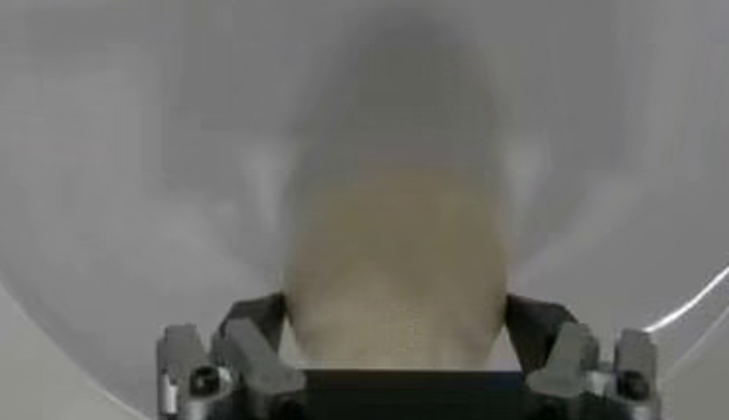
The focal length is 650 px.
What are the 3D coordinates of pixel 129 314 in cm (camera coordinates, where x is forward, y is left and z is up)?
(24.3, 8.8, -3.8)

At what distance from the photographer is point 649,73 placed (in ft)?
0.790

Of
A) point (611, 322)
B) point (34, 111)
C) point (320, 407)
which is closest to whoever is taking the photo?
point (320, 407)

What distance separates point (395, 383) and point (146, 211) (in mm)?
122

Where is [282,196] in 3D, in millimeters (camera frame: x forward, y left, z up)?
(239, 30, 5)

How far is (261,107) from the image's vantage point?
232mm

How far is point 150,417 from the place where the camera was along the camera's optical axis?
25.3cm

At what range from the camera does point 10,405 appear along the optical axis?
0.248 m

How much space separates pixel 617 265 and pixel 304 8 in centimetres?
15.6

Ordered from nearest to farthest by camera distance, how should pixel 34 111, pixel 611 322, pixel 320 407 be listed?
1. pixel 320 407
2. pixel 34 111
3. pixel 611 322

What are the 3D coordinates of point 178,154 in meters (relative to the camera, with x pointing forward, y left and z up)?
(0.233, 0.068, 0.020)

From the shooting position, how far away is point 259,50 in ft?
0.748

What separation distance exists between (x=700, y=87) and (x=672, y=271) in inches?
2.86

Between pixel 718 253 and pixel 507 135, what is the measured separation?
0.100 meters

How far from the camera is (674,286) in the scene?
0.852 feet

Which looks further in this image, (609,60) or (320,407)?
(609,60)

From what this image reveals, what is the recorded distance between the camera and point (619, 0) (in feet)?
0.768

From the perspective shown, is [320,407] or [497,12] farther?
[497,12]

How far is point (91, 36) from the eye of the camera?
0.222m

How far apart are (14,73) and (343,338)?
147 millimetres

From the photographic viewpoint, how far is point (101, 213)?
23.5 centimetres

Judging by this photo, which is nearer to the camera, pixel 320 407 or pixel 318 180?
pixel 320 407

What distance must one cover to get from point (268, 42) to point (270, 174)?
1.88 inches
